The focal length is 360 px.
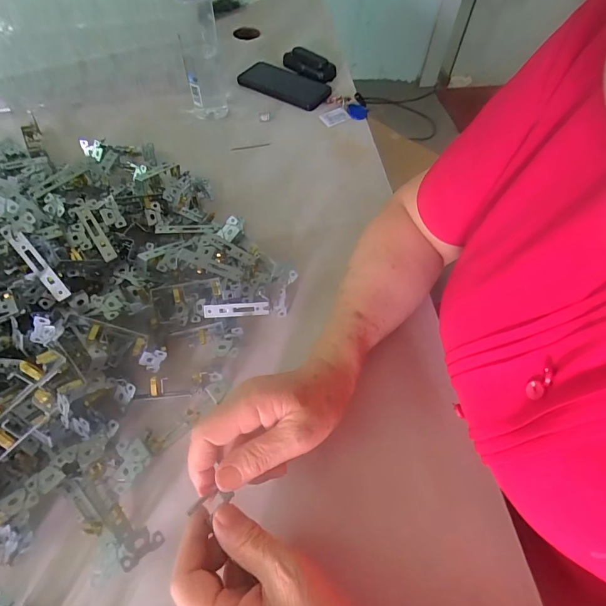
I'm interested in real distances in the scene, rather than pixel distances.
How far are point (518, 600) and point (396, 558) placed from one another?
0.092m

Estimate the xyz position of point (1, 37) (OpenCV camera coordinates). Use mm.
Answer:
(-433, -382, 522)

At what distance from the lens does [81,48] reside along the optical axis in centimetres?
55.9

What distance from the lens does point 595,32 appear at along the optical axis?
201mm

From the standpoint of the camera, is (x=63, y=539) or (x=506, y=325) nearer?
(x=506, y=325)

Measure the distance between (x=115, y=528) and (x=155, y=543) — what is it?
0.129 feet

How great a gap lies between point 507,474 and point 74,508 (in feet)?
1.125

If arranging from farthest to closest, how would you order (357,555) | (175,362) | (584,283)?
(175,362)
(357,555)
(584,283)

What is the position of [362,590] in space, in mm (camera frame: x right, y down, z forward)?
(46, 222, 280)

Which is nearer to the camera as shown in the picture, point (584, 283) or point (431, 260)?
point (584, 283)

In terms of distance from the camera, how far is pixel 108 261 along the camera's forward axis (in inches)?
15.27

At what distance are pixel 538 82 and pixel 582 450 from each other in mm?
227

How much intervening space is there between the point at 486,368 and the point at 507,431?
0.137 ft

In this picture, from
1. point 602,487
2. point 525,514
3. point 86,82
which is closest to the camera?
point 602,487

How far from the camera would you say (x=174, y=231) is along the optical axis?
0.438m

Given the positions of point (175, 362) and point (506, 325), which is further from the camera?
point (175, 362)

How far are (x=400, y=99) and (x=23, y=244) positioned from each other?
2.476m

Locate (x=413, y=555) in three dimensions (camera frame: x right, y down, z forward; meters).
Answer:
(0.091, 0.208, 0.300)

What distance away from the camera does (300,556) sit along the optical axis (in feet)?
0.767

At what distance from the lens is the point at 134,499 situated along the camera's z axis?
0.314 metres

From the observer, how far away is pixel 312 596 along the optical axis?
0.719 feet

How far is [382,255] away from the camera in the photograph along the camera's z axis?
0.369 metres

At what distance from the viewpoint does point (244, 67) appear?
70.1 centimetres
